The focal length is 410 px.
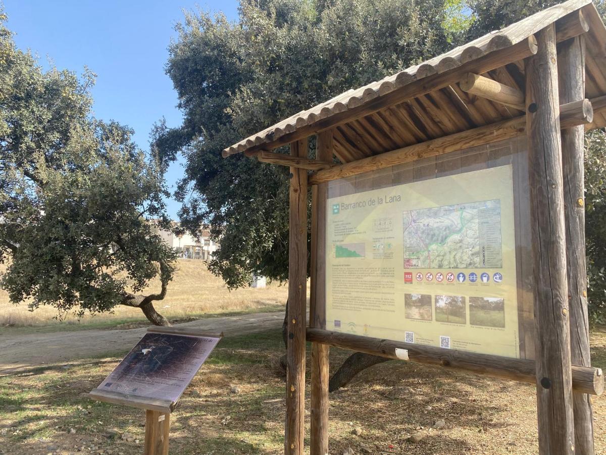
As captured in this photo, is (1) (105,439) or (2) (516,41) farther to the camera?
(1) (105,439)

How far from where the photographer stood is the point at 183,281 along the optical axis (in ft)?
120

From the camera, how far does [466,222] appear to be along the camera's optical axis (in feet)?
9.95

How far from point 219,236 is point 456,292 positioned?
808 centimetres

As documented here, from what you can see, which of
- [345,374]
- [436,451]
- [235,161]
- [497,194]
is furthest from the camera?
[235,161]

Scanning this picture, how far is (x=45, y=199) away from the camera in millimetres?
8844

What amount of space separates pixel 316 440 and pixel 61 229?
273 inches

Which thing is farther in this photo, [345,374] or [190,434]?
[345,374]

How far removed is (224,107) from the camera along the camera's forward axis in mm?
10758

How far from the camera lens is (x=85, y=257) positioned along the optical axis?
28.7 ft

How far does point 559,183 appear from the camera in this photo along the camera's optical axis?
2.49 m

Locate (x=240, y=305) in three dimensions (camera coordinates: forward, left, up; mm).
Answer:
(25922, 3984, -4944)

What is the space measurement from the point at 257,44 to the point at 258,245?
4151 millimetres

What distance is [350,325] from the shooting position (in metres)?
3.84

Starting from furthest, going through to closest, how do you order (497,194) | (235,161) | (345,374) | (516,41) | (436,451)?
(235,161)
(345,374)
(436,451)
(497,194)
(516,41)

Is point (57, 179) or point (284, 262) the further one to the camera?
point (284, 262)

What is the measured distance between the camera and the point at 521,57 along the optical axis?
8.09ft

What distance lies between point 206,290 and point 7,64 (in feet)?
78.0

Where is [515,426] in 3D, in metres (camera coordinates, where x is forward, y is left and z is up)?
(5.63, -2.92, -2.74)

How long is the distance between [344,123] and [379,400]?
5.29 meters

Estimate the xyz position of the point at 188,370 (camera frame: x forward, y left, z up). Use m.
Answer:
(3.73, 1.05, -1.30)

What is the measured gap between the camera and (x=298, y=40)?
8094mm

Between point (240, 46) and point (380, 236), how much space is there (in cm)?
850
